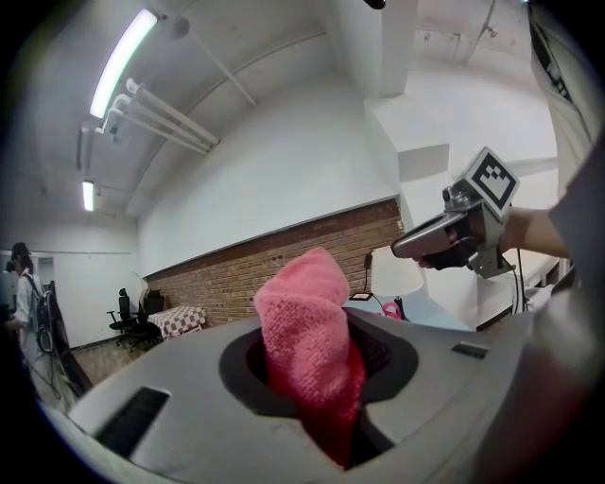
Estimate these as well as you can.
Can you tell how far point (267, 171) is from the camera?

Point (267, 171) has a depth from the camera of 115.7 cm.

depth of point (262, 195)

By my estimate, point (262, 195) is 116.3 cm from the camera.

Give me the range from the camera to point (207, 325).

From where the picture was taken, point (207, 325) is about 152.1 cm away.

